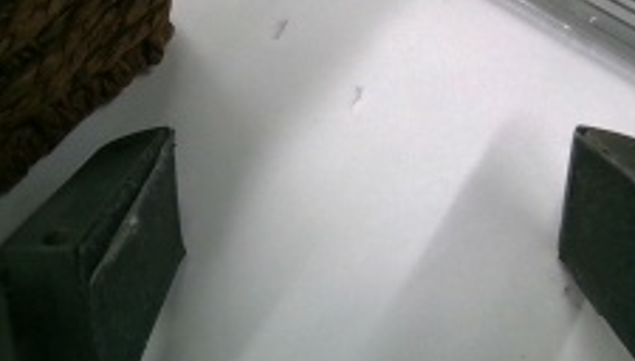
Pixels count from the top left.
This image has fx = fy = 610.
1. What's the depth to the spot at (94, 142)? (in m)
0.111 m.
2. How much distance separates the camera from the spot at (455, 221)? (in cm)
10.7 cm.
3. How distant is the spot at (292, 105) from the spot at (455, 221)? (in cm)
3.7 cm.
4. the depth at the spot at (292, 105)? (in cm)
11.6 cm.
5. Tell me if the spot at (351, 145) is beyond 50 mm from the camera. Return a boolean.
True
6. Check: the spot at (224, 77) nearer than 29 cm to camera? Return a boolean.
True
